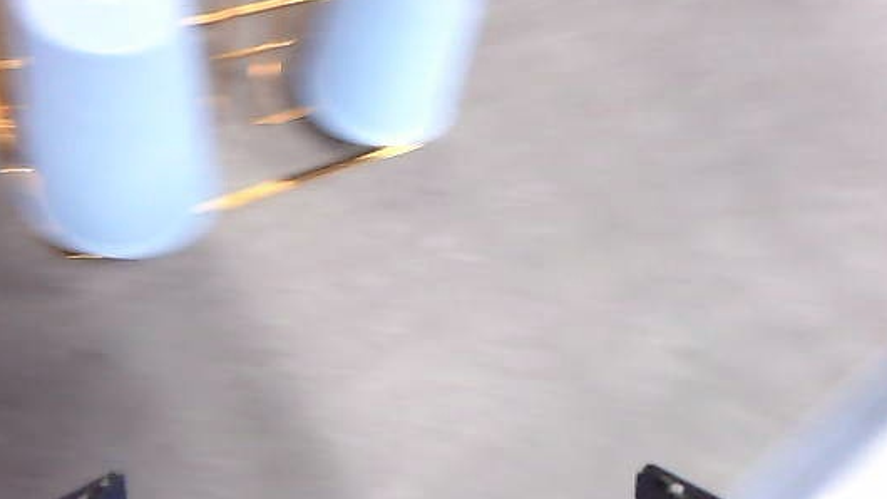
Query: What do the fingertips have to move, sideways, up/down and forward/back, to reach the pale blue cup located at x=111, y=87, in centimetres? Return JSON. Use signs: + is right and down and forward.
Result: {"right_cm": -10.0, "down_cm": -6.1, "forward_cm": 18.1}
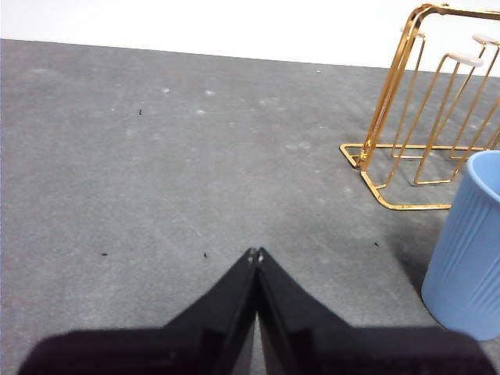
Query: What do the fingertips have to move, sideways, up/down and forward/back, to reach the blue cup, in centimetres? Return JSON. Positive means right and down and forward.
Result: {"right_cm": 13.0, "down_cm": 6.7, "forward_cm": 7.5}
